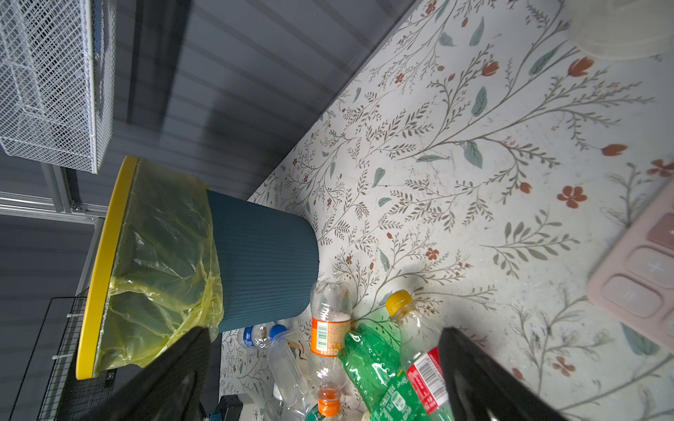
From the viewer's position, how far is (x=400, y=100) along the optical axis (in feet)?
1.156

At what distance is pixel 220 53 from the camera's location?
1.350 ft

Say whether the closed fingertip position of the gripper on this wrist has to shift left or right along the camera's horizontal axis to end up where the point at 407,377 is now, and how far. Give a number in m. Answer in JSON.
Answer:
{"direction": "right", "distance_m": 0.079}

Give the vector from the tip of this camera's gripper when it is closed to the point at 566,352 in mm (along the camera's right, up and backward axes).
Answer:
(187, -55, -87)

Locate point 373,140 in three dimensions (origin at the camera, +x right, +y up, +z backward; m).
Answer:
(0.078, 0.099, -0.381)

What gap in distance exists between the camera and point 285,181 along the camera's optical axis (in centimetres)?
60.3

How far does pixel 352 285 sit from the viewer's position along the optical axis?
0.367 m

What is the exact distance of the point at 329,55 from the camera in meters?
0.444

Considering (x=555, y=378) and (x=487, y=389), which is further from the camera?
(x=555, y=378)

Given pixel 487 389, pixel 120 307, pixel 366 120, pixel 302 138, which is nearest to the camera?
pixel 487 389

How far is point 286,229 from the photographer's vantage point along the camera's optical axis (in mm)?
421

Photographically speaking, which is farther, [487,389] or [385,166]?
[385,166]

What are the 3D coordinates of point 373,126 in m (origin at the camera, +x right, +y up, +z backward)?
(0.079, 0.123, -0.388)

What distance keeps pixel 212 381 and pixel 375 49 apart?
983 millimetres

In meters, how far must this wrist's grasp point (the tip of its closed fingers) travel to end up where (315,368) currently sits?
0.270

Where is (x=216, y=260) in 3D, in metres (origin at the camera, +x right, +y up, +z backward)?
(-0.141, -0.066, -0.306)

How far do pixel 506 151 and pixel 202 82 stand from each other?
49.9 cm

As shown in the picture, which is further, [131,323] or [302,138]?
[302,138]

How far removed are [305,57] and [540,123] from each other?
375 millimetres

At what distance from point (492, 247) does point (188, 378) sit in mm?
259

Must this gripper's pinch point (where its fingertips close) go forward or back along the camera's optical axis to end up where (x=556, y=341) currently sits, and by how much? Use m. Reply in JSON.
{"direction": "forward", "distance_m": 0.092}

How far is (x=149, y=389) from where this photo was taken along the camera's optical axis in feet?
0.211

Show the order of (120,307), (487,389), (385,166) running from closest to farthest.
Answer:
(487,389), (120,307), (385,166)

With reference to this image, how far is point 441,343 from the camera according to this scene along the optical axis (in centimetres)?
9.4

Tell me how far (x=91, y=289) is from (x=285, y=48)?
42.0 centimetres

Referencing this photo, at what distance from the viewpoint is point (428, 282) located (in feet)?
0.897

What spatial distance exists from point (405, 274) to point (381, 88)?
277mm
